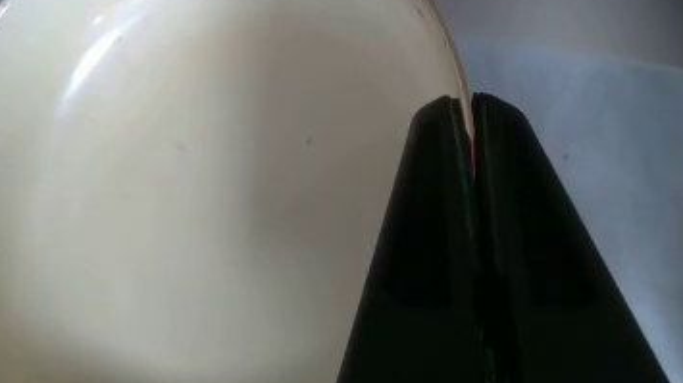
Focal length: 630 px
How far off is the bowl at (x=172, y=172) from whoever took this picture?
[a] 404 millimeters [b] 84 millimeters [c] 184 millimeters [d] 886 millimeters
[c]
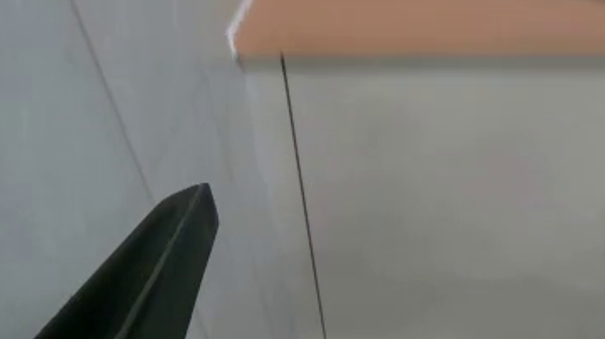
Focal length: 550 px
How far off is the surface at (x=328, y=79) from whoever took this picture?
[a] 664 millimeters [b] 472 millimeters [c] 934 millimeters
[b]
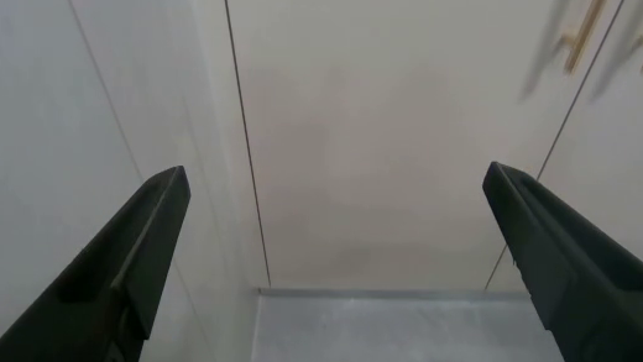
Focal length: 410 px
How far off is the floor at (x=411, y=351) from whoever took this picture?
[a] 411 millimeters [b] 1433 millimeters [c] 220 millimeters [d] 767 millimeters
[d]
